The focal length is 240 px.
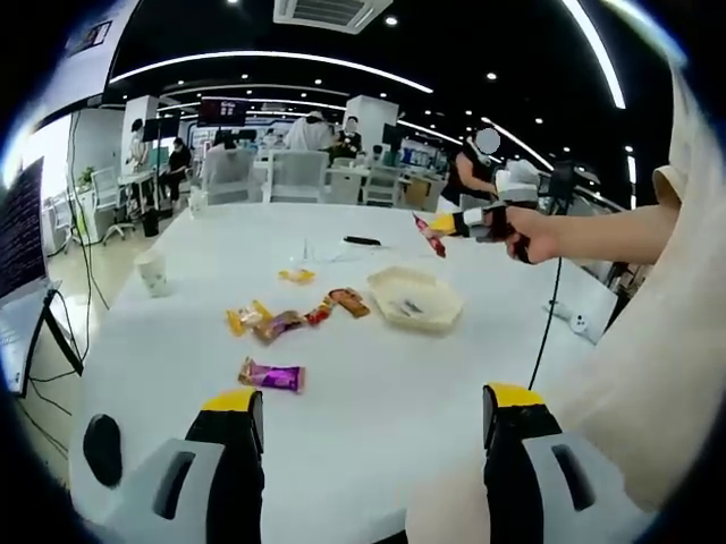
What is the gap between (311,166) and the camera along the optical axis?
1.67 m

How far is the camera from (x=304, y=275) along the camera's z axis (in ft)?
1.68

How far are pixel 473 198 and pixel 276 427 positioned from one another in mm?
1824

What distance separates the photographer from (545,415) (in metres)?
0.06

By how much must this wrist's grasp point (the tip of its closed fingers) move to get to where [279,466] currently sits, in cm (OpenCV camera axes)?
(-9.4, 15.5, 6.5)

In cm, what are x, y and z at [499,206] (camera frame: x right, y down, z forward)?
(19.4, -10.6, 30.6)

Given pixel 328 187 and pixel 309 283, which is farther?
pixel 328 187

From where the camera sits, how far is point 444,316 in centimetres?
47.6

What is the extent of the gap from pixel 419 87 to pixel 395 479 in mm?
5189

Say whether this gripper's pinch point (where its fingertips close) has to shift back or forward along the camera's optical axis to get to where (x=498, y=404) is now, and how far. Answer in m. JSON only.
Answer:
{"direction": "back", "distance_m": 0.043}

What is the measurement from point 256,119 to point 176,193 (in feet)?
10.92

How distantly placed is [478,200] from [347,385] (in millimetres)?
1745

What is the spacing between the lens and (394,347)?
1.288 ft

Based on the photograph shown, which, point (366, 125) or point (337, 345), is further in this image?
point (366, 125)

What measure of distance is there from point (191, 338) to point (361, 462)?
0.32 meters

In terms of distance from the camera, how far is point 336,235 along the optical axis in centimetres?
79.6

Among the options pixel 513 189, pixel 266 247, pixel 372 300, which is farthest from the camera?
pixel 266 247

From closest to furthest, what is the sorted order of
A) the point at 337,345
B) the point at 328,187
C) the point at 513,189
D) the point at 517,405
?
the point at 517,405 < the point at 513,189 < the point at 337,345 < the point at 328,187

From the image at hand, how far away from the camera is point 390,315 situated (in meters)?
0.44

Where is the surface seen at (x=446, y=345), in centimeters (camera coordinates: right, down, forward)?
(14.4, 12.3, 41.6)

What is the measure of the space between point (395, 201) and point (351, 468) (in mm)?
3479

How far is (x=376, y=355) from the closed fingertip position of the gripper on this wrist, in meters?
0.26

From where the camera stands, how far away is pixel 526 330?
498 millimetres

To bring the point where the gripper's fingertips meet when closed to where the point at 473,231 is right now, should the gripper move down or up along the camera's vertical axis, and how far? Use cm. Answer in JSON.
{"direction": "up", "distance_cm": 12.4}

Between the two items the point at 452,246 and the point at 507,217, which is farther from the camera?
the point at 452,246

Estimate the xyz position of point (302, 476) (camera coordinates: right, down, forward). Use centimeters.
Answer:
(-7.1, 21.3, 18.6)

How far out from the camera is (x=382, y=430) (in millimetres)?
257
